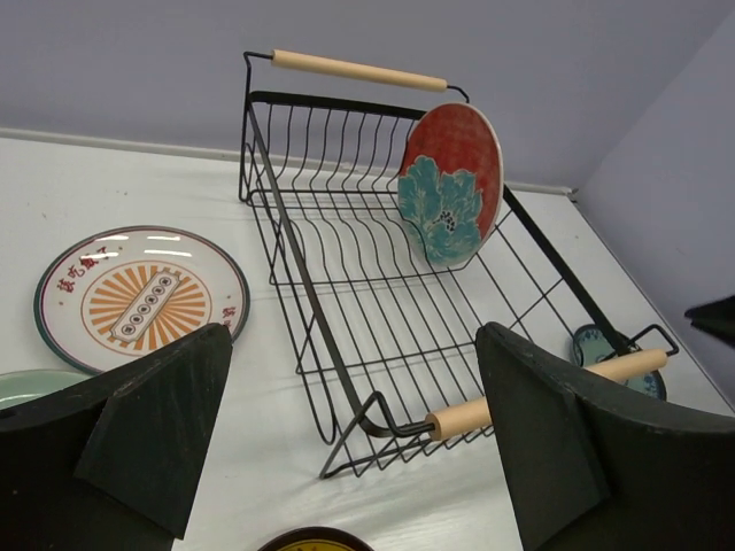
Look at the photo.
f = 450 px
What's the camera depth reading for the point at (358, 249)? 0.643 m.
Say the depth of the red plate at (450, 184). 0.599 m.
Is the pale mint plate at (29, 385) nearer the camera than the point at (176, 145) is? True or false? True.
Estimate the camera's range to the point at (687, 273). 0.802 m.
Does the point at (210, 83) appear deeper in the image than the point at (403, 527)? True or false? True.
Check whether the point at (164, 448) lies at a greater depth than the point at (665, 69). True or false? False.
